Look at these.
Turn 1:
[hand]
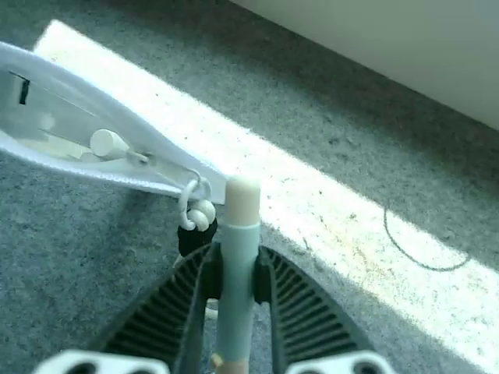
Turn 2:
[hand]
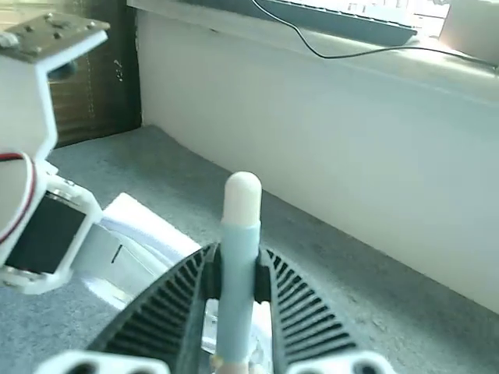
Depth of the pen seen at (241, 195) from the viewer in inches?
4.7 inches
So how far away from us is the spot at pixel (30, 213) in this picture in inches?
5.3 inches
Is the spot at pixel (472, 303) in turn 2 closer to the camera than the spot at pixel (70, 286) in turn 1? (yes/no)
no
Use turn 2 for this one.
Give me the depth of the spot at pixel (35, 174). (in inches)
5.4 inches
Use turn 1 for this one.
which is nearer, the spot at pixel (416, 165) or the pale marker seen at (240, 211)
the pale marker seen at (240, 211)
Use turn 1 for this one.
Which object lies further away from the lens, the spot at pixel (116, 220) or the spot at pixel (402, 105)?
the spot at pixel (402, 105)
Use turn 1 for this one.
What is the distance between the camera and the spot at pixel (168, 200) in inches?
13.1 inches
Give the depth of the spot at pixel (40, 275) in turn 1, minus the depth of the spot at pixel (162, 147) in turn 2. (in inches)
-16.3 inches
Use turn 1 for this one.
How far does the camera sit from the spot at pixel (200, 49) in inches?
17.6 inches
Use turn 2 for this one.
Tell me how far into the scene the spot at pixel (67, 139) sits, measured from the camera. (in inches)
26.8 inches
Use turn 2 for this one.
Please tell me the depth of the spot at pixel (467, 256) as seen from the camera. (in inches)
17.1 inches
